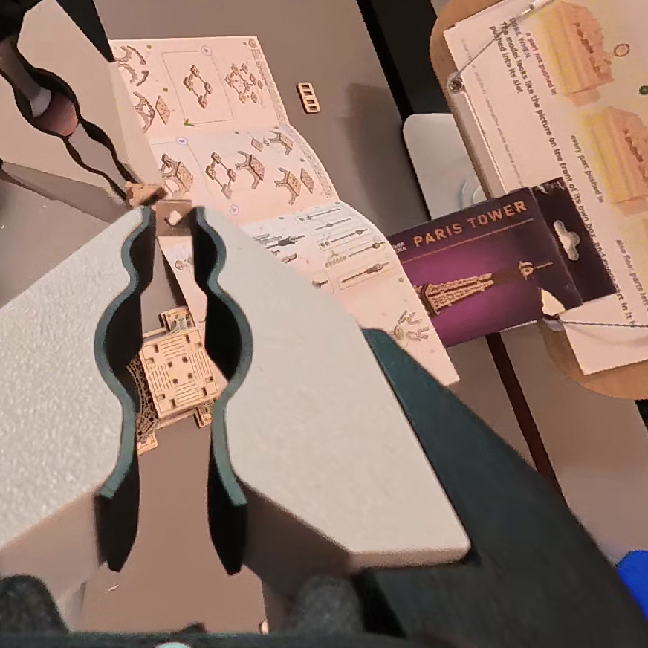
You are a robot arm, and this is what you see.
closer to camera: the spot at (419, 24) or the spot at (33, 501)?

The spot at (33, 501).

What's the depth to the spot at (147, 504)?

About 38.2 centimeters.

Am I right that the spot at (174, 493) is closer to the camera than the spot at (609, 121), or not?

Yes.

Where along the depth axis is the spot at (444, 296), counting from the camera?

About 48.1 centimeters.

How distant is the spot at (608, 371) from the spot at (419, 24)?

About 40.6 centimeters.

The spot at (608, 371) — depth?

About 51.1 centimeters.

